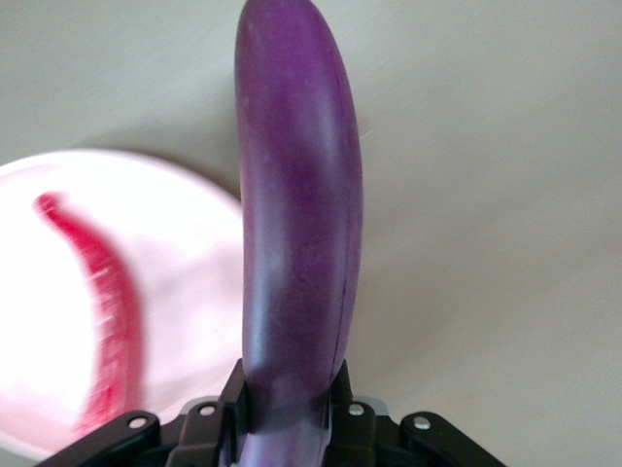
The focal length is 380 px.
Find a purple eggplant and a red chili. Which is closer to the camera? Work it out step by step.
Purple eggplant: at (296, 121), depth ≈ 11.1 cm
Red chili: at (115, 391), depth ≈ 23.8 cm
Compare the depths: 11.1 < 23.8
Closer: purple eggplant
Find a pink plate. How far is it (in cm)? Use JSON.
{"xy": [171, 224], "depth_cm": 21.4}
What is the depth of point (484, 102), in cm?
22.4
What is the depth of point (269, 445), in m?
0.137
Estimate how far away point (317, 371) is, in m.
0.132
